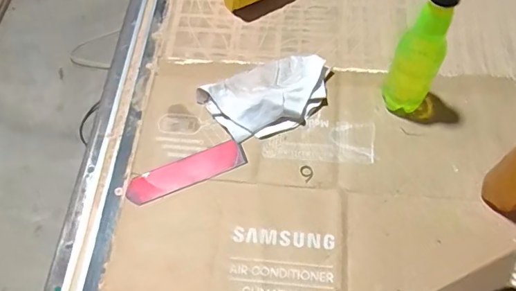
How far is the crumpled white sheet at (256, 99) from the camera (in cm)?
59.2
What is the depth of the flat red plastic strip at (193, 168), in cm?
56.4
